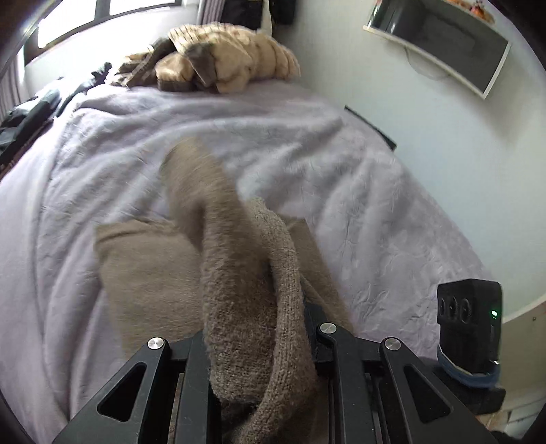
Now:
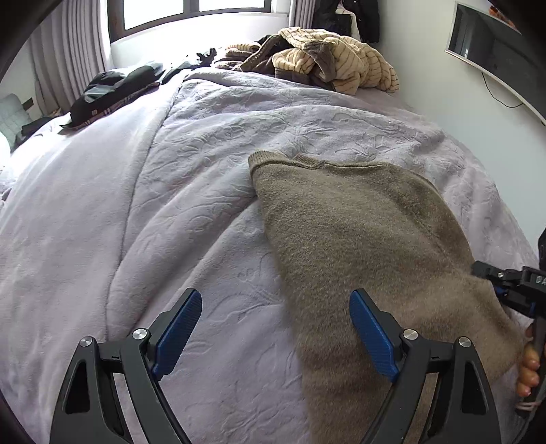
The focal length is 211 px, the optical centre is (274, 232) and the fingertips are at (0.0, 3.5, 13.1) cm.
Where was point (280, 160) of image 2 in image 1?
[113, 233]
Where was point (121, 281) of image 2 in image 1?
[49, 355]
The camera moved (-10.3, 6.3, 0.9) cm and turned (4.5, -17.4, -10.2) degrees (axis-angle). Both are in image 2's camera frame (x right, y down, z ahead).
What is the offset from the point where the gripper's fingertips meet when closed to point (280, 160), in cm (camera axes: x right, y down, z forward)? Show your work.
In image 1: (113, 233)
Lens distortion: too large to triangulate
Depth ≈ 20.4 cm
Right of the camera ≈ 0.6 cm
Down from the camera ≈ -7.3 cm
From the fingertips = (right, down, depth) − fingertips = (0.6, -7.3, 20.4) − (0.0, 3.5, 13.1) = (0.6, -10.8, 7.3) cm
Is that point where the fingertips would close? no
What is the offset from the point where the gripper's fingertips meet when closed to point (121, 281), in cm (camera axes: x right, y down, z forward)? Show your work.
In image 1: (49, 355)
Lens distortion: too large to triangulate
Depth ≈ 15.7 cm
Right of the camera ≈ -14.4 cm
Down from the camera ≈ 4.5 cm
From the fingertips = (right, down, depth) − fingertips = (-14.4, 4.5, 15.7) − (0.0, 3.5, 13.1) = (-14.4, 1.0, 2.6) cm
Is that point where the fingertips would close? no
